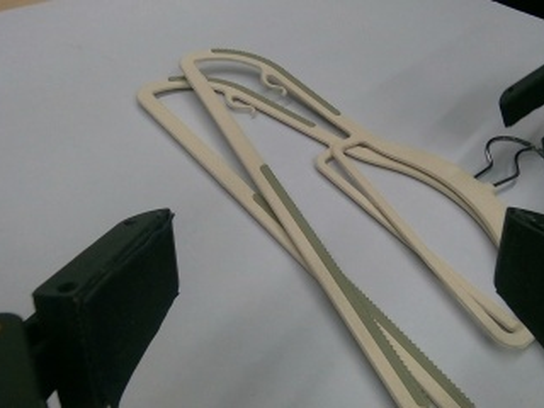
The point at 386,311 or the point at 87,111, farther from camera?
Answer: The point at 87,111, it's more distant.
Tell me how far into the scene the point at 434,160 sits, measured from the camera.
Answer: I'd say 24.2 cm.
Range to the point at 128,247?
Answer: The point at 128,247 sits about 7.8 cm away.
Is the point at 517,357 more than 30 cm from where the picture was taken? Write 1 for yes and 0 for no.
Answer: 0
how far the point at 415,96 from the point at 463,155
Answer: Around 7.3 cm, point to point.
Tell me whether the point at 415,96 is closer to the camera than the point at 463,155. Write 1 for yes and 0 for no.
Answer: 0
Checking: how far is the point at 386,311 from the point at 87,111?
Answer: About 23.6 cm.
how far the point at 434,160 from the point at 517,357
Answer: Straight line: 12.8 cm.
